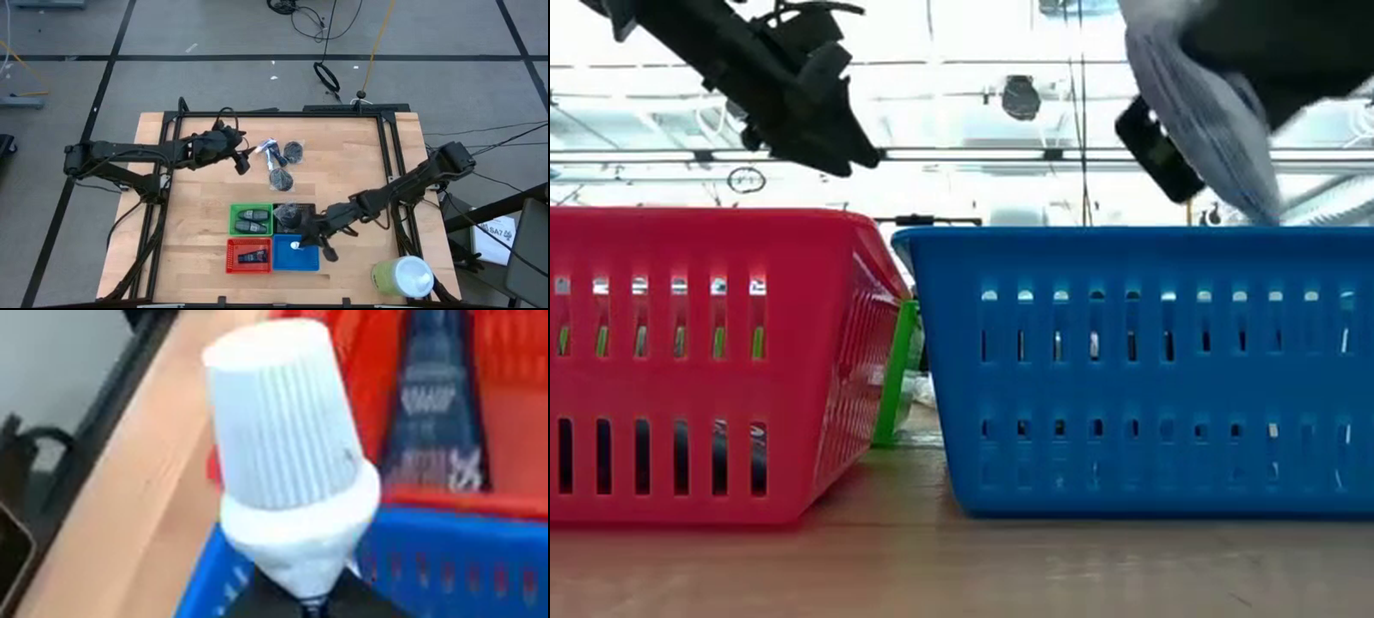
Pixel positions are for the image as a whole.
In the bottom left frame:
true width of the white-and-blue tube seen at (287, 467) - 17 mm
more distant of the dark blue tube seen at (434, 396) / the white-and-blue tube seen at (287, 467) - the dark blue tube
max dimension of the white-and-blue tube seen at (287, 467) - 34 mm
